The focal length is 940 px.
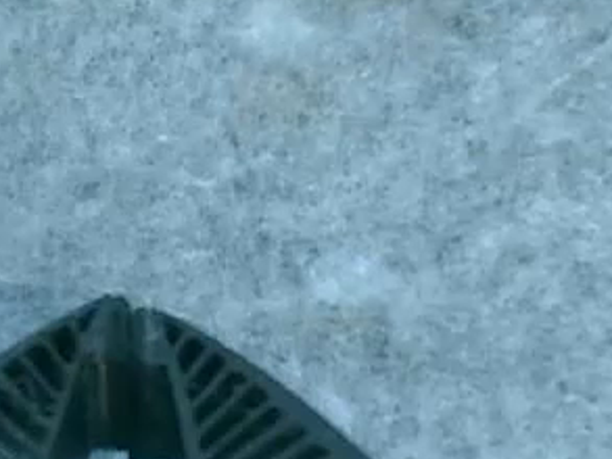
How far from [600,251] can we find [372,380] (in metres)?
0.039

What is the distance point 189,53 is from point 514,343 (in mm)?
69

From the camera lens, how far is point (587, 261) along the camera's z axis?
14.7 cm

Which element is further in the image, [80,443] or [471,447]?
[471,447]

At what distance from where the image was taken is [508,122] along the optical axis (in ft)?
0.497

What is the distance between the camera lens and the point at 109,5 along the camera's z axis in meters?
0.160

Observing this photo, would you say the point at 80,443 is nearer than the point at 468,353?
Yes

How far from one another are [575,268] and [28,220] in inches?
3.38

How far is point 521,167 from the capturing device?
5.91 inches

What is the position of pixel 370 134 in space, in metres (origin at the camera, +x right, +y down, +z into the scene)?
(0.010, -0.015, 0.152)

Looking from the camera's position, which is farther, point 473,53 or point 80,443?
point 473,53

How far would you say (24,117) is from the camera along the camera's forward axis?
156mm

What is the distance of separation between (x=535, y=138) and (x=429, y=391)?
0.138ft

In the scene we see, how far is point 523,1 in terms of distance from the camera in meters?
0.155

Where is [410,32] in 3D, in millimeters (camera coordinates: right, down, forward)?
(17, -32, 155)

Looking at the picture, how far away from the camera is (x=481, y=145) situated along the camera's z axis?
0.151 meters

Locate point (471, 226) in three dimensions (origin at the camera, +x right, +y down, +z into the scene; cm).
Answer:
(2.5, -0.1, 14.9)

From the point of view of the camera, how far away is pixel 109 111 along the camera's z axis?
0.156 m

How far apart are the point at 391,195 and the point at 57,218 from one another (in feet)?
0.179

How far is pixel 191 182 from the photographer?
0.153 metres
